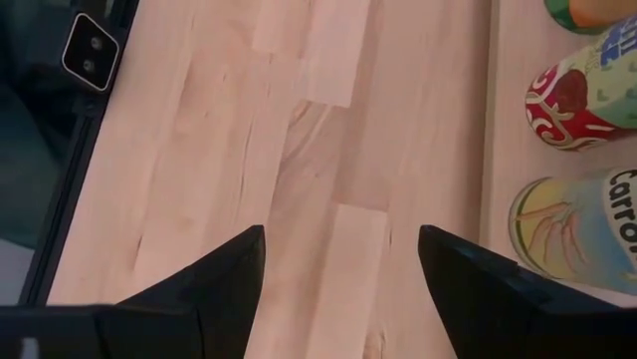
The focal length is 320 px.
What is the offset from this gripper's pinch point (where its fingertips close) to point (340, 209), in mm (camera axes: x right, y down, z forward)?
(9, 4, 148)

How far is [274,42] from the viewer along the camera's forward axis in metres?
0.274

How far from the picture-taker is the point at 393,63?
0.275 m

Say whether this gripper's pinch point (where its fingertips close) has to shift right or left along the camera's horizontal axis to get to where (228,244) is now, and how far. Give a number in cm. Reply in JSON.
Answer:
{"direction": "left", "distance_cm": 3.5}

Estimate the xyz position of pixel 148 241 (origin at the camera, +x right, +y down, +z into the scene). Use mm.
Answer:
(-131, 48, 252)

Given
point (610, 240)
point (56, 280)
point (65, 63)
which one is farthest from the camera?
point (56, 280)

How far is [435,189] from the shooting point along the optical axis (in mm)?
262

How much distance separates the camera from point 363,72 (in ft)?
0.895

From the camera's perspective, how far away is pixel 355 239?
10.07 inches

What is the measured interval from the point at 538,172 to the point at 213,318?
234 millimetres

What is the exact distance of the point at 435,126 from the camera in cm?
26.9

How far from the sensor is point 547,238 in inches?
7.12

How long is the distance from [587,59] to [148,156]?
11.77 inches

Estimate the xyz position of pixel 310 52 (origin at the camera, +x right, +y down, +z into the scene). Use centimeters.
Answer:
(-0.5, -10.9, 27.4)

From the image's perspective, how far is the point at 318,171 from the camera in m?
0.260

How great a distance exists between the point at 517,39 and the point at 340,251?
20.4 centimetres

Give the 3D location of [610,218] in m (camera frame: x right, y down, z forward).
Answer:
(0.132, 0.017, 0.144)

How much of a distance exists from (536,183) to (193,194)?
0.247 meters

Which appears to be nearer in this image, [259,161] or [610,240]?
[610,240]

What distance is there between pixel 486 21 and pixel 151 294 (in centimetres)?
33.0

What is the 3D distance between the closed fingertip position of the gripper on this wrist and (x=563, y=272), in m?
0.152

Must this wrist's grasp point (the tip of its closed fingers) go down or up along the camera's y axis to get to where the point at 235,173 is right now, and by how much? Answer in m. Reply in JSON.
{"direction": "up", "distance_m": 0.025}

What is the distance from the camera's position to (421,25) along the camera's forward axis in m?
0.281

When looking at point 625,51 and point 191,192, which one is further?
point 191,192

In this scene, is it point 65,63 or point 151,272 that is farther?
point 151,272

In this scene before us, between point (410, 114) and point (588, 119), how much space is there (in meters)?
0.118

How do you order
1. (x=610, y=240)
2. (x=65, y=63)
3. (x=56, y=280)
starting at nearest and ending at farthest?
(x=610, y=240) < (x=65, y=63) < (x=56, y=280)
